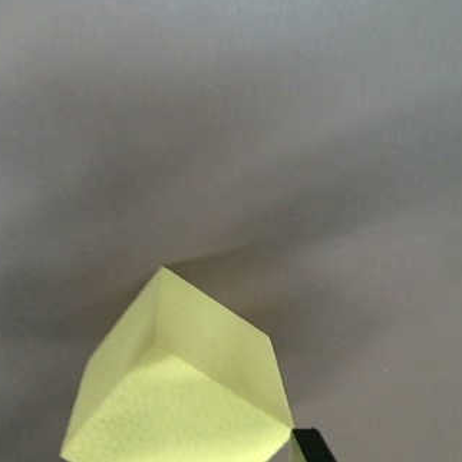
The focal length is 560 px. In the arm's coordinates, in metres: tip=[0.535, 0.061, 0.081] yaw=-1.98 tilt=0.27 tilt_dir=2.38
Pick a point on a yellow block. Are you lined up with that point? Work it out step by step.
Yellow block: at (177, 422)
Spot straight below the gripper: (139, 387)
Gap right in the picture ≈ 0.012 m
Gap up in the picture ≈ -0.013 m
Picture right, in the arm's axes = (cos(yaw), sin(yaw)) = (cos(-1.98), sin(-1.98)) = (-0.398, -0.917)
Picture up, in the arm's axes = (-sin(yaw), cos(yaw)) = (0.917, -0.398)
Move = gap right * picture right + gap up * picture up = 0.012 * (-0.398, -0.917) + (-0.013) * (0.917, -0.398) = (-0.017, -0.006) m
Target = tip + move = (0.535, 0.061) + (-0.017, -0.006) = (0.518, 0.055) m
Length of the move = sqrt((-0.017)^2 + (-0.006)^2) = 0.018 m
Lined up (within 0.02 m)? 0.018 < 0.02, so yes
